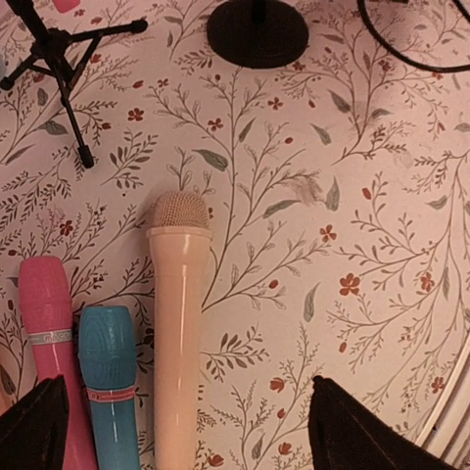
Q1. In this photo, is the gripper on the left or the right side of the blue plastic microphone at (107, 347)?
A1. Right.

Q2. Direction check: does moving the blue plastic microphone at (107, 347) to the long cream microphone at (179, 235) mean going left or right in the image?
A2. Right.

Q3. Which direction in the image should the pink plastic microphone at (44, 288) move to be in line with the gripper? Say right or left.
A3. Right.

Q4. Toward the long cream microphone at (179, 235) in the image: is the blue plastic microphone at (107, 347) moved up or down?
A4. Up.

